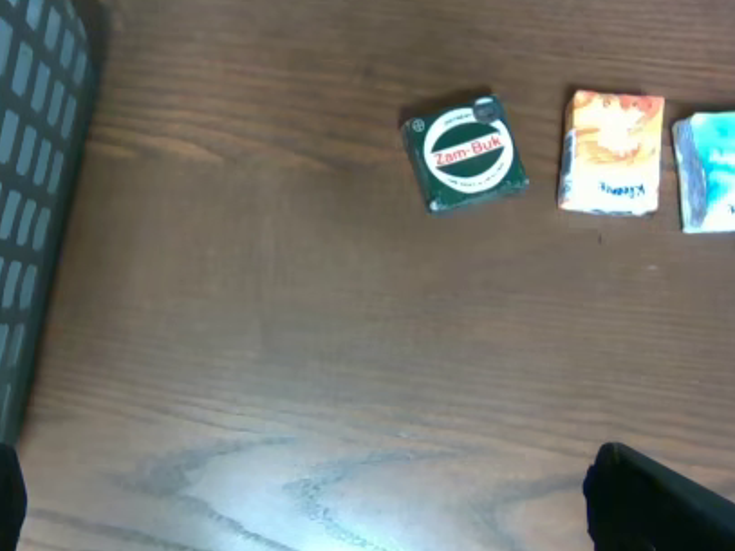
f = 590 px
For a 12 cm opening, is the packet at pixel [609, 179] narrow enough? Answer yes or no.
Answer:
Yes.
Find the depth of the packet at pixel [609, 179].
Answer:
The depth is 36.1 cm.
